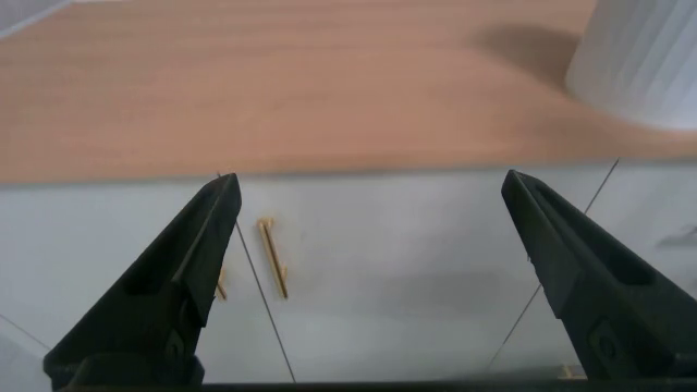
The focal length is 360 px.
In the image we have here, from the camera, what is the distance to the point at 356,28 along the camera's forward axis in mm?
574

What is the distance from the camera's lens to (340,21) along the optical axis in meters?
0.605

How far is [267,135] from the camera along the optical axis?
13.49 inches

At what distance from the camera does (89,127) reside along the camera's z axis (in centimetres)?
36.2

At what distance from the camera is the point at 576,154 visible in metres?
0.321

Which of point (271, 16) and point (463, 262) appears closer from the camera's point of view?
point (463, 262)

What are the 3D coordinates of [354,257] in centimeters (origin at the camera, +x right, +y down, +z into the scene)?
(0.7, 7.3, 44.4)

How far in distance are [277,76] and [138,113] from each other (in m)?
0.162

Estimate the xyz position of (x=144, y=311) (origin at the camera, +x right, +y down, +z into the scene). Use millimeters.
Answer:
(-42, 23, 73)

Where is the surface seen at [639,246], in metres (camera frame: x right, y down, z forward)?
(0.389, 0.064, 0.471)

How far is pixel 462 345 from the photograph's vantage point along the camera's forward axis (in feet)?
2.271

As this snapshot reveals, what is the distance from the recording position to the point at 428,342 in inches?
26.30

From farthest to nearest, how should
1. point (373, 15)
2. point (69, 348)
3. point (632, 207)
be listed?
point (373, 15)
point (632, 207)
point (69, 348)

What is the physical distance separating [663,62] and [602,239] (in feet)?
1.084

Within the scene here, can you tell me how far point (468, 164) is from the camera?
1.062 feet

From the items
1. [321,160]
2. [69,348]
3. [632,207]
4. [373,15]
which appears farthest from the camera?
[373,15]

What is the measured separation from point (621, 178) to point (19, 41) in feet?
2.821

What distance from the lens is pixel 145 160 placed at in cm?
31.8

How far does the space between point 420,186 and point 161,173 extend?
24.2 centimetres

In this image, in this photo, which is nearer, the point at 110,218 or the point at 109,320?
the point at 109,320

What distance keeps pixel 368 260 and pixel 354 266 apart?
2.1 centimetres

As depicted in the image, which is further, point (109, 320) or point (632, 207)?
point (632, 207)

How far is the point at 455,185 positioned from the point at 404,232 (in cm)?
8.8
